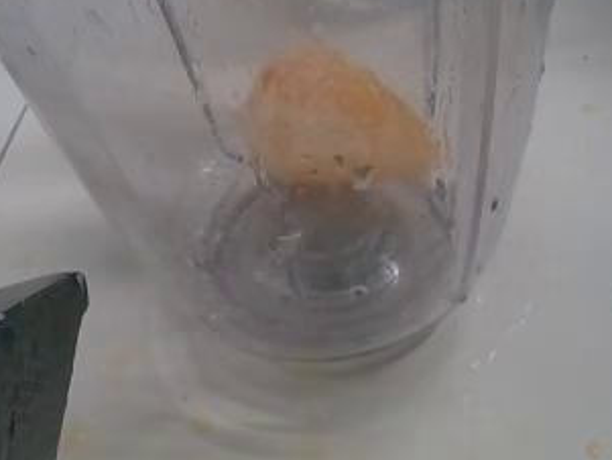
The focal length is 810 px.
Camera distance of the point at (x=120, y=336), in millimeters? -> Maybe 243 mm.
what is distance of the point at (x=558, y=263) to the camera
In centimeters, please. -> About 23.4 cm.
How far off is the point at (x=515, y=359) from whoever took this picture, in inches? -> Estimated at 8.6 in.
